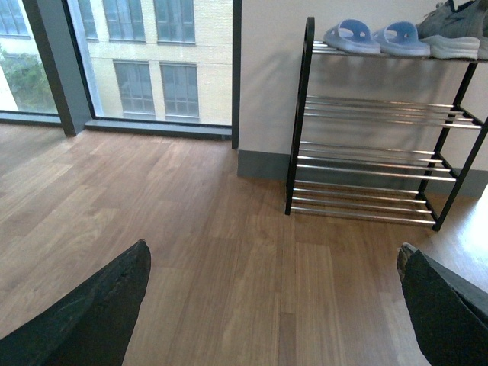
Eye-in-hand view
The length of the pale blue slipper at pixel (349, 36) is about 12 centimeters.
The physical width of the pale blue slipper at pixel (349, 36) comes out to 8 centimeters.
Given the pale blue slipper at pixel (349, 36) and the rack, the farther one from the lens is the rack.
